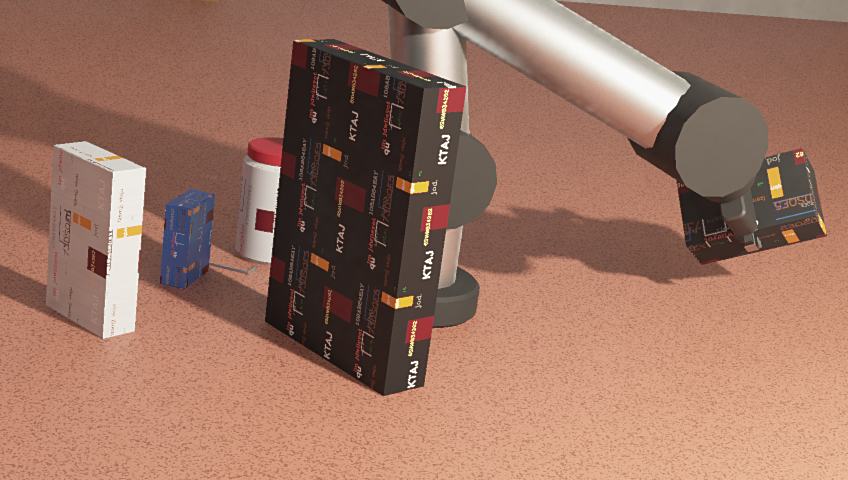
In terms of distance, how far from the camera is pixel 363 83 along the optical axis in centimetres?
125.8

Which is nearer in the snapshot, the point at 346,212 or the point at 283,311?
the point at 346,212

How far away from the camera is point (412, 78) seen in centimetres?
123.0

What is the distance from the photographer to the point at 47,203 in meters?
1.69

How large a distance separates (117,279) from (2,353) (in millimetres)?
126

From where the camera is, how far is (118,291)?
1325 millimetres

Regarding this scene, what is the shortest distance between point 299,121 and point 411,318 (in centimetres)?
22.4

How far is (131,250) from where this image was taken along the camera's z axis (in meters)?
1.32

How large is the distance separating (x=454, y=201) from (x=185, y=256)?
29.2cm

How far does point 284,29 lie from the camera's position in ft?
9.87

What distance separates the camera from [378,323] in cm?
128.1

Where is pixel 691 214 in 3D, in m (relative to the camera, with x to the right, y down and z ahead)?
(0.311, -0.030, 1.610)

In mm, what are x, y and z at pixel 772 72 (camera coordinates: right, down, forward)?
(831, -399, 3304)

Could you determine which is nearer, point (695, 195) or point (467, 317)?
point (467, 317)

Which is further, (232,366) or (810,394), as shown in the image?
(810,394)

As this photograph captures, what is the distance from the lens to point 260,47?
2784 millimetres

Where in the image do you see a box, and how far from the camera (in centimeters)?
(363, 210), 127.9 centimeters

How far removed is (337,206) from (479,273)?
0.38 m
